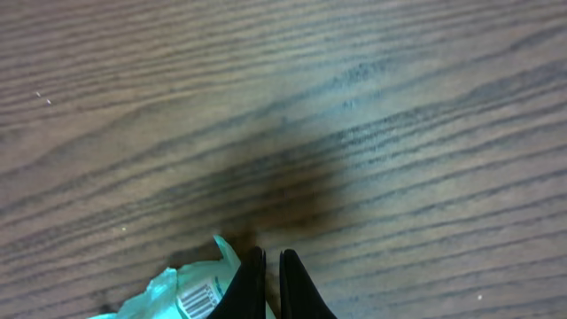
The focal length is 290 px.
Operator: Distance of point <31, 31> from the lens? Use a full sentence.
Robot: The distance from the camera to point <31, 31> is 14.1 cm.
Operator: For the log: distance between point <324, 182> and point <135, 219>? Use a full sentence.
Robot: The direct distance between point <324, 182> and point <135, 219> works out to 8.9 cm.
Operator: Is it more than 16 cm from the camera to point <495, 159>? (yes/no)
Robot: No.
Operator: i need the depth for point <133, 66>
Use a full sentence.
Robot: The camera sees point <133, 66> at a depth of 13.5 cm.
